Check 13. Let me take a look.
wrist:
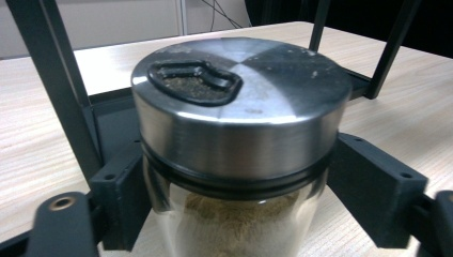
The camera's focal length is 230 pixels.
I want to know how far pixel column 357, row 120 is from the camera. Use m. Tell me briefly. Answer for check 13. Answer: Roughly 0.193 m from the viewpoint.
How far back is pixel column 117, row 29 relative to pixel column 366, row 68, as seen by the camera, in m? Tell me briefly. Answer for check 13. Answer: Roughly 0.865 m farther from the camera.
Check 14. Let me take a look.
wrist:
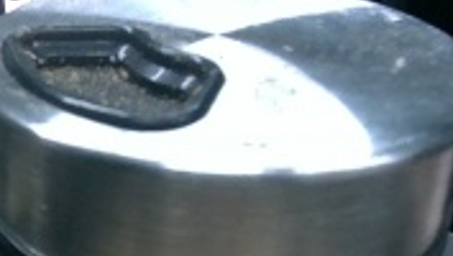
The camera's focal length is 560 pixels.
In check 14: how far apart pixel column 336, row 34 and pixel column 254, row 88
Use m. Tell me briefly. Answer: 0.020 m
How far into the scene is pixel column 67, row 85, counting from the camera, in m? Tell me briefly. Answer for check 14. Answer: Around 0.060 m.
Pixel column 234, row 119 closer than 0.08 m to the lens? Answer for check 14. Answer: yep
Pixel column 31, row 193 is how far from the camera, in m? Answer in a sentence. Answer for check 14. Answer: That's 0.056 m.
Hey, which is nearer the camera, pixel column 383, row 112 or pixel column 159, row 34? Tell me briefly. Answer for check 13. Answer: Pixel column 383, row 112, I think.
